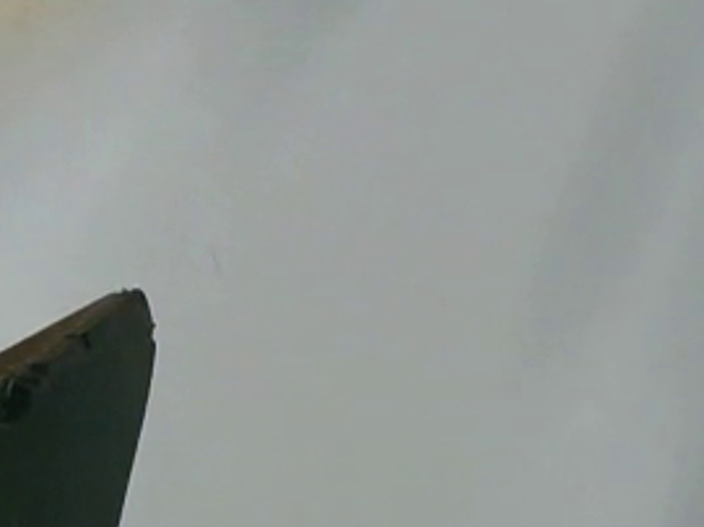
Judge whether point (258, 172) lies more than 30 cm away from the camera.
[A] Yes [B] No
A
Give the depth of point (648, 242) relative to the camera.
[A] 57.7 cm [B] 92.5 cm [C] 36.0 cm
C
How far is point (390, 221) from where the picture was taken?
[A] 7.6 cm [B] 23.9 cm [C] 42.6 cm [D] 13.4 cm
C
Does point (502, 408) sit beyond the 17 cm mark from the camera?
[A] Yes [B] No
A
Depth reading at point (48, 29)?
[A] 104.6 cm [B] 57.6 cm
B
